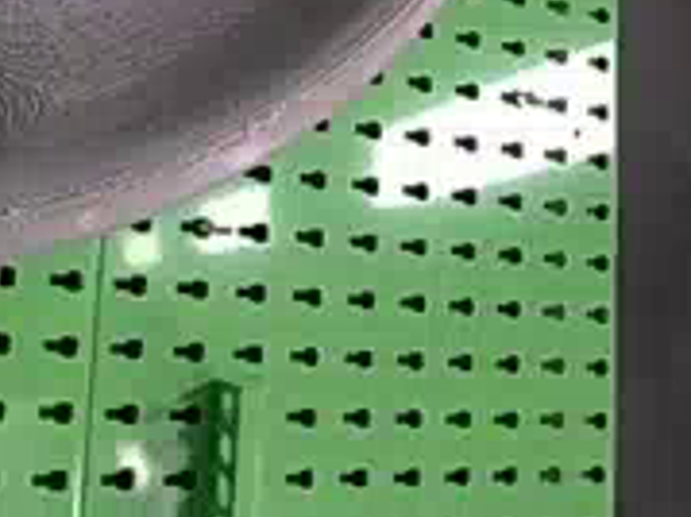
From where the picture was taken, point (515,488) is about 0.770 m away.
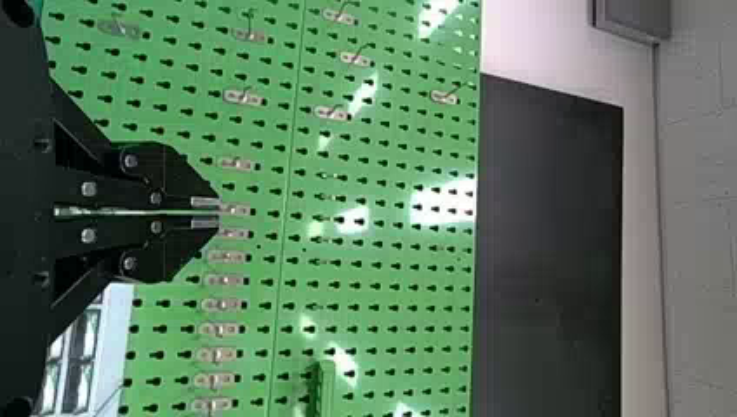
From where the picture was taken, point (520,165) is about 1.119 m away.
